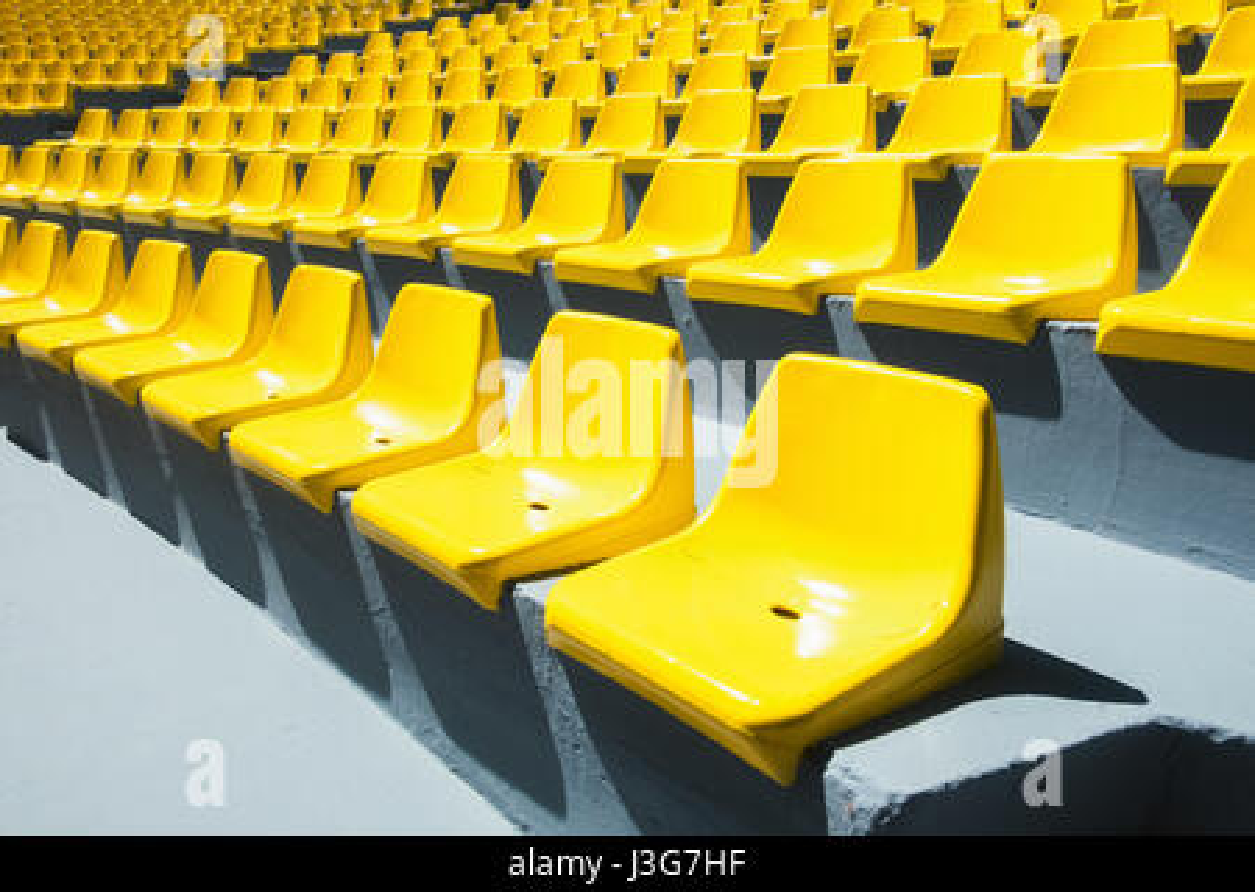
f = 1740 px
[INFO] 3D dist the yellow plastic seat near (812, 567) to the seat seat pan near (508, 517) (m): 0.41
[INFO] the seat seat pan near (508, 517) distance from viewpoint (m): 2.16
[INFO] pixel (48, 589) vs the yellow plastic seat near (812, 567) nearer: yellow plastic seat near (812, 567)
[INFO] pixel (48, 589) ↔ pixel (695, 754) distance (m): 1.39
